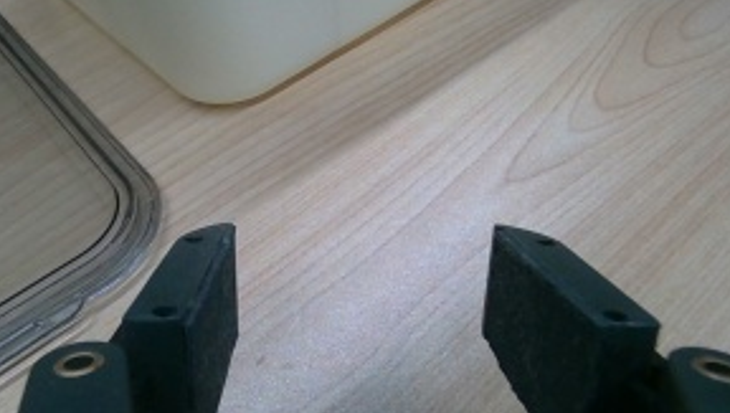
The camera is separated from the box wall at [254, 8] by 7 inches.
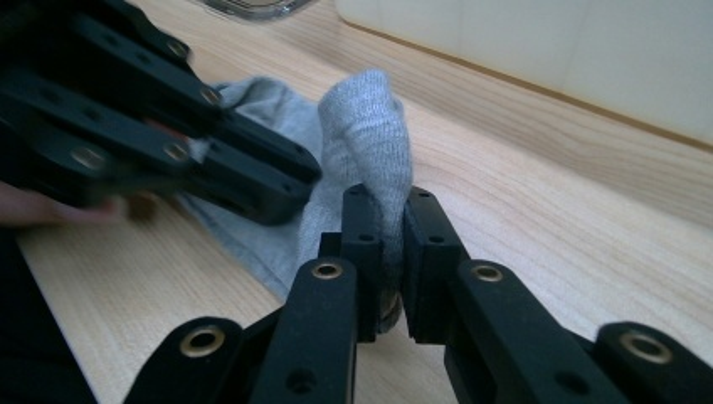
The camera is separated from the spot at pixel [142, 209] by 7 inches.
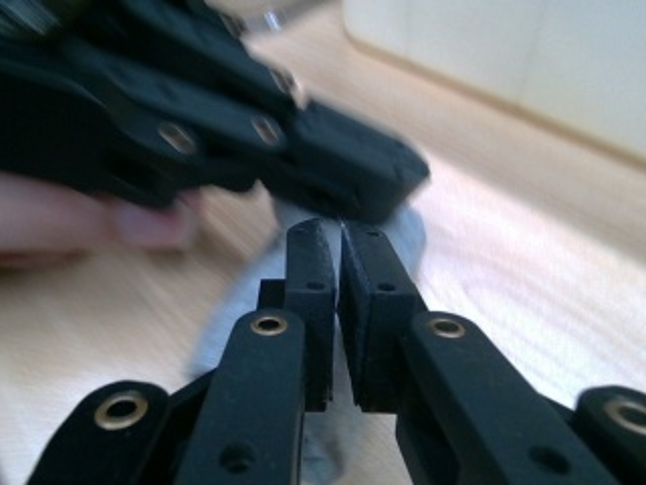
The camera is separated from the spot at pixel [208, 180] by 4 inches.
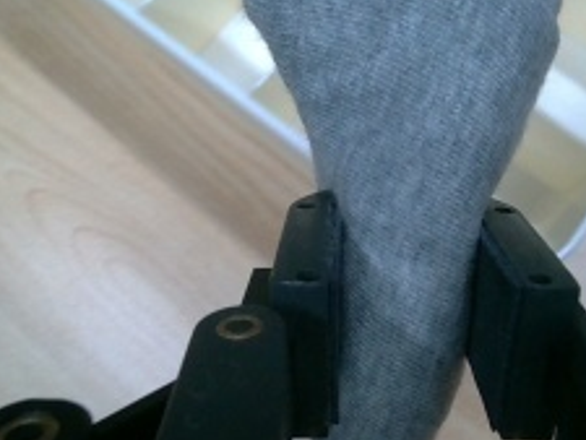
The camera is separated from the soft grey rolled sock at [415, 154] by 3 inches.
